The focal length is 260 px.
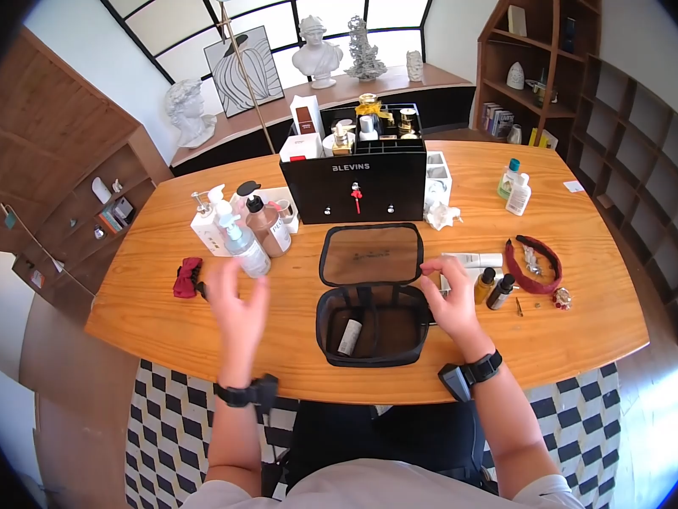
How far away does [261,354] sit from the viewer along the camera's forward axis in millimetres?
484

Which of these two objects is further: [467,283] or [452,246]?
[452,246]

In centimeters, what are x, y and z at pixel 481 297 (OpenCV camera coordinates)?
(27.8, 8.4, 45.0)

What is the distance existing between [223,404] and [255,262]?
0.306 meters

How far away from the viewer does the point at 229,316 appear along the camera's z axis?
1.150 ft

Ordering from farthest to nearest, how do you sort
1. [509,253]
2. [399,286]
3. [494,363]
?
[509,253], [399,286], [494,363]

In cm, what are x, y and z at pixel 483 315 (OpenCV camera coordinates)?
(27.7, 11.9, 43.8)

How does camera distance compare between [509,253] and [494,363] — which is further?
[509,253]

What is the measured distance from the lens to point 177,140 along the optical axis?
66.65 inches

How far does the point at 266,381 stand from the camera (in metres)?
0.360

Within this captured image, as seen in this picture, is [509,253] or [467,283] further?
[509,253]

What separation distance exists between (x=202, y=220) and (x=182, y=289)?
18.3 cm

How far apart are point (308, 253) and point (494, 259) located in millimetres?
425

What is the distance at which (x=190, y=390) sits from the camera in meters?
1.131

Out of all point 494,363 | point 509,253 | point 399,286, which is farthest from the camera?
point 509,253

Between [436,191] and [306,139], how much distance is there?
12.29 inches

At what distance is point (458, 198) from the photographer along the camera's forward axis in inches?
24.72

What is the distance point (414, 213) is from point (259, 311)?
40.5cm

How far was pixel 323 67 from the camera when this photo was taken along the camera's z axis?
191.6 centimetres

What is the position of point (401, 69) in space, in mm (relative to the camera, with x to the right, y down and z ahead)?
(559, -1712, 1927)

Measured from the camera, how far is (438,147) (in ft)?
2.624

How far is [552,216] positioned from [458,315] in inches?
20.30

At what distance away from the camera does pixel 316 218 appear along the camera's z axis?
24.93 inches
